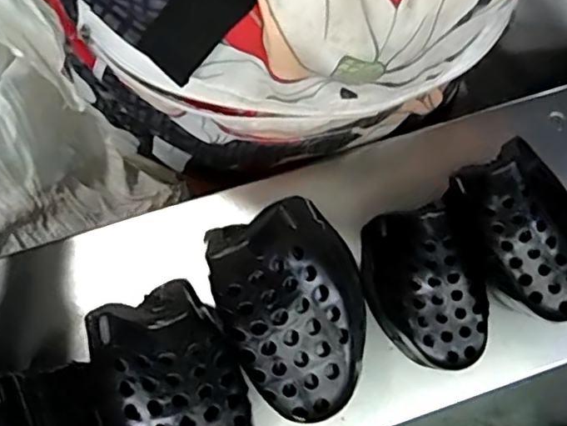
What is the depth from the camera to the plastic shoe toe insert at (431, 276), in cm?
45.8
